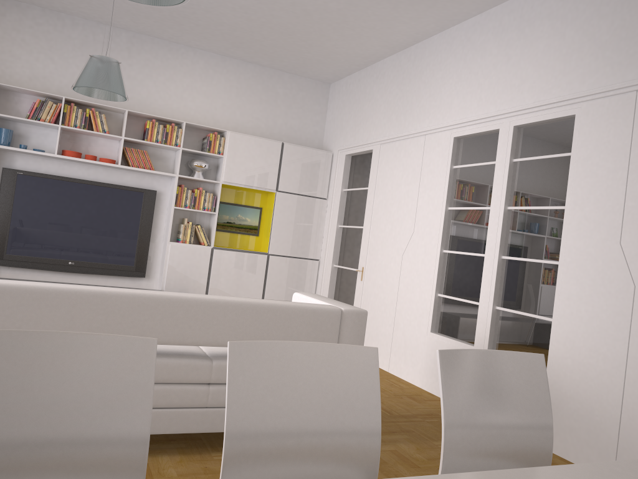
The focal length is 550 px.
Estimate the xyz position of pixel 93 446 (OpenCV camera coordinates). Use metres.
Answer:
(-0.53, 0.51, 1.30)

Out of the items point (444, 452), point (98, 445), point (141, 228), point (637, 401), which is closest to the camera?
point (98, 445)

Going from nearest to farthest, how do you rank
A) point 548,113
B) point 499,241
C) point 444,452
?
point 444,452 → point 548,113 → point 499,241

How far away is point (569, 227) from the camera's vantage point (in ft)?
12.8

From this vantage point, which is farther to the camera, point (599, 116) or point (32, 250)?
point (32, 250)

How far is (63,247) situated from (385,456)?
4.63m

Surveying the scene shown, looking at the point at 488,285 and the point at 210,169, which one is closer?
the point at 488,285

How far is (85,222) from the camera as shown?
21.1 ft

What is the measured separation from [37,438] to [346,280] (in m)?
6.30

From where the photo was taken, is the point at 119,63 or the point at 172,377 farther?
the point at 119,63

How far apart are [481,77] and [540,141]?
3.22 ft

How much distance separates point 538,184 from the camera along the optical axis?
14.0 ft

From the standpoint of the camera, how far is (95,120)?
20.8ft

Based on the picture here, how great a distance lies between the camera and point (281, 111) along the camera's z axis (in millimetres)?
7593

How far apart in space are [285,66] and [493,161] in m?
3.62

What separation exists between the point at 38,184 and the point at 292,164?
301 cm

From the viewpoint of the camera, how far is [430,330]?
16.9 feet

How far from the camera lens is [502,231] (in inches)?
177

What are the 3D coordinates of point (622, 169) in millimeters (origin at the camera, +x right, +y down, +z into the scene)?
(1968, -379, 3579)

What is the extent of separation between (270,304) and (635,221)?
7.63ft

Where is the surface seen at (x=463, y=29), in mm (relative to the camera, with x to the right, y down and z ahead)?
(1379, -1894, 5281)

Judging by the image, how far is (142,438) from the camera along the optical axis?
4.38 feet

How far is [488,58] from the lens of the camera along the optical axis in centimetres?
489
